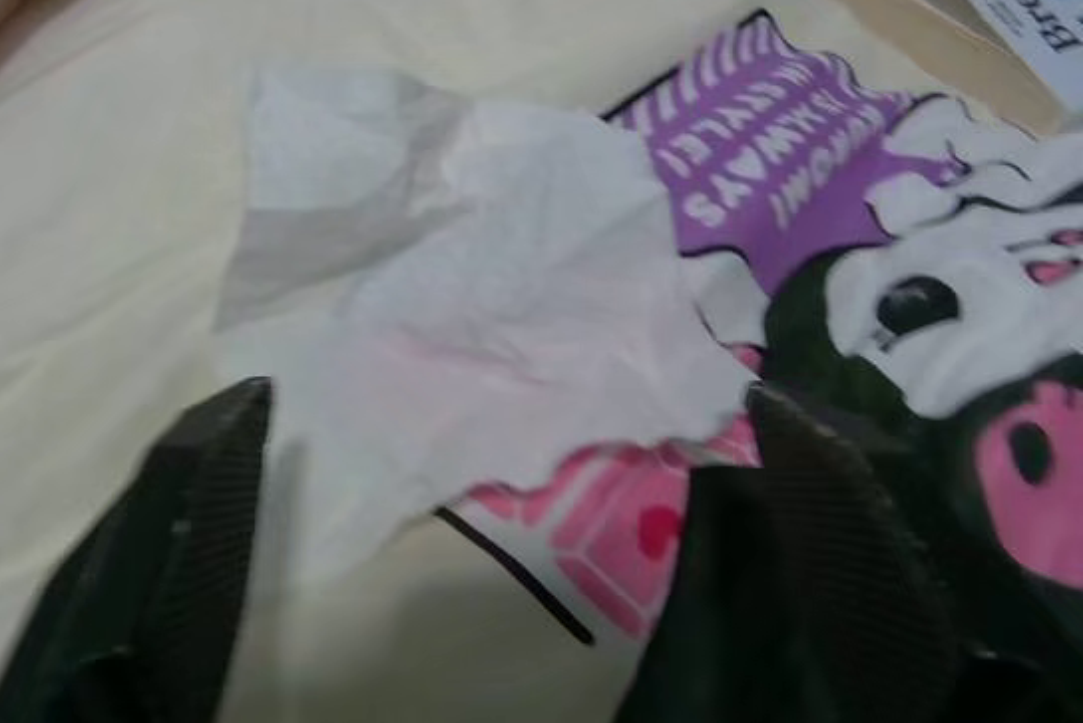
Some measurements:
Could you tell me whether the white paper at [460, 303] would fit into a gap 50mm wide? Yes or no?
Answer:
No
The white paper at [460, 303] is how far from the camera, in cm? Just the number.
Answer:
15.5
